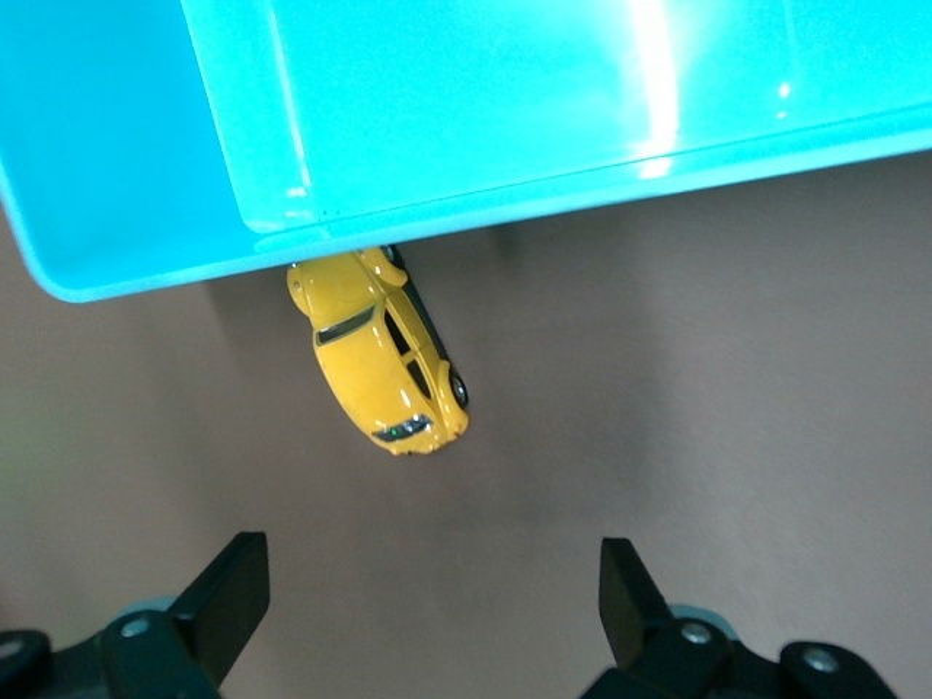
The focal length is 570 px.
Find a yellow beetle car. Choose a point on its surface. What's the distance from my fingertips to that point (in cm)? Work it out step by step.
Where the fingertips would meet: at (435, 569), depth ≈ 16.4 cm
Yellow beetle car: at (389, 372), depth ≈ 23.4 cm
Ahead = object depth − fingertip depth = 23.4 − 16.4 = 7.0 cm
Right of the fingertips ≈ -2.3 cm
Down from the fingertips ≈ -5.5 cm
Straight-line distance = √(ahead² + right² + down²) = √(7.0² + (-2.3)² + (-5.5)²) = 9.2 cm
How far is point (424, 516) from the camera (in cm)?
28.4
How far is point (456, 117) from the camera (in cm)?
22.5
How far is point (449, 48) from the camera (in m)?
0.220
